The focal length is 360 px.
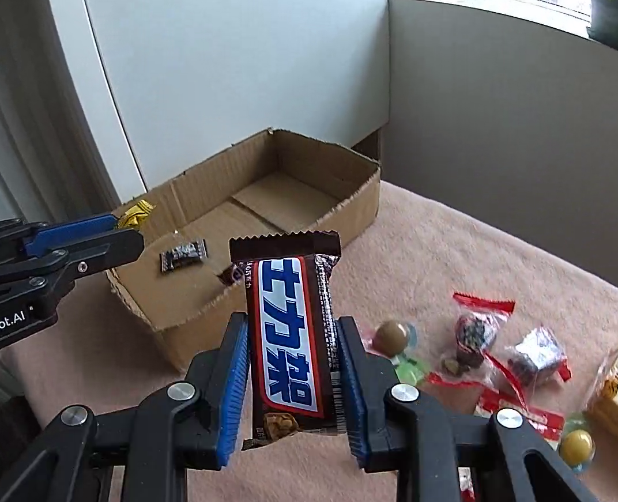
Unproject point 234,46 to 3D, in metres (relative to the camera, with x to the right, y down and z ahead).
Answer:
(-0.095, -0.269, 0.407)

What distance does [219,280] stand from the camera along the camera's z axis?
314 mm

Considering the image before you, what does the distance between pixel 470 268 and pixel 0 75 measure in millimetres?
579

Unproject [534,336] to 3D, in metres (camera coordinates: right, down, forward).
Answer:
(0.167, 0.064, 0.219)

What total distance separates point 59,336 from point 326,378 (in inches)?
12.07

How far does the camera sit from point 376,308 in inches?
11.35

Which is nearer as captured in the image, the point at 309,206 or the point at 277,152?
the point at 309,206

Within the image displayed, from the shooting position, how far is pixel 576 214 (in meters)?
0.604

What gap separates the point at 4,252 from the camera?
0.135 meters

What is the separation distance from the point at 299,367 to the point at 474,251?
0.911ft

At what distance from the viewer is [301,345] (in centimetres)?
10.4

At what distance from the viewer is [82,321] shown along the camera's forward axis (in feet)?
0.946

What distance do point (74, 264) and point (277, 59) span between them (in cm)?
45.5

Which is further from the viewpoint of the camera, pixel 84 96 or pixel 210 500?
pixel 84 96

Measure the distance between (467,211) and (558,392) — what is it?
66.1 centimetres

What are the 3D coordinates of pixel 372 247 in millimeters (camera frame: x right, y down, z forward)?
(61, -3, 337)

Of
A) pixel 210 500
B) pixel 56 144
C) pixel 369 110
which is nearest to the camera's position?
pixel 210 500

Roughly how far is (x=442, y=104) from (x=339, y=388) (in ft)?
2.449

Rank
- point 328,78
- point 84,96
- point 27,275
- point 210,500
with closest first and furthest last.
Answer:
point 27,275, point 210,500, point 84,96, point 328,78

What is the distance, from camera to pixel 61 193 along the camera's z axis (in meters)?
0.418

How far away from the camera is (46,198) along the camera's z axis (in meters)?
0.402

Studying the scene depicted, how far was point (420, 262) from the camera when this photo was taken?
0.318 metres

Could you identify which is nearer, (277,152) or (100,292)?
(100,292)
